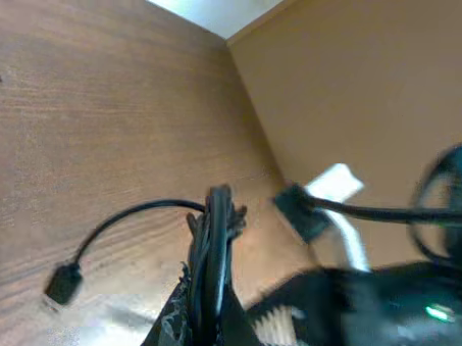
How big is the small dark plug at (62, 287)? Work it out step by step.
Physical size ≈ 3.8 cm
Edges: (55, 301), (75, 263)
Apparent size = √((75 - 55)² + (301 - 263)²) = 43 px
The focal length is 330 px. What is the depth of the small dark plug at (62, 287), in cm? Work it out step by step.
Depth = focal length × physical size / apparent size = 330 × 3.8 / 43 = 29.2 cm
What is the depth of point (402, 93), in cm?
78.4
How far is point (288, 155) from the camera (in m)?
0.93
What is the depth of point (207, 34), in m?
0.85
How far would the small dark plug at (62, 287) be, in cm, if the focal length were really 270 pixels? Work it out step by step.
Depth = focal length × physical size / apparent size = 270 × 3.8 / 43 = 23.9 cm
